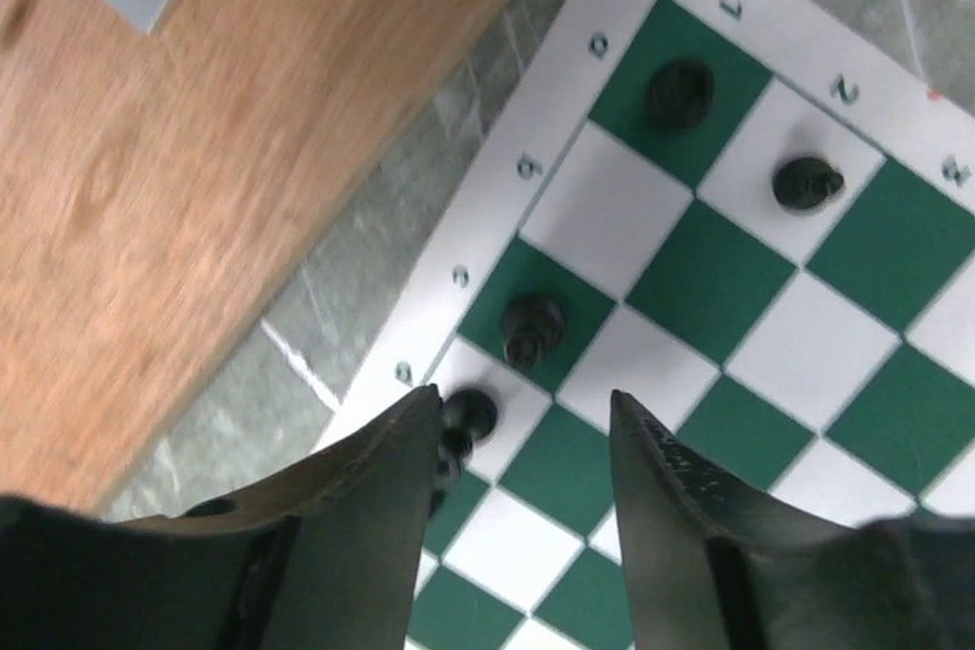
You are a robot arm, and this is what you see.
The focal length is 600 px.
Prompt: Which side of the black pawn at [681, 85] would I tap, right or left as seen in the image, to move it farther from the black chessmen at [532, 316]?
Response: Left.

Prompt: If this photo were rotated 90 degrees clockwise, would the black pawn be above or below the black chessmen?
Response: Below.

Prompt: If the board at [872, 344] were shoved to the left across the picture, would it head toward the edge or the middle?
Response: The middle.

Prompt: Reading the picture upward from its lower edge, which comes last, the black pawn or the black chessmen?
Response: The black pawn.

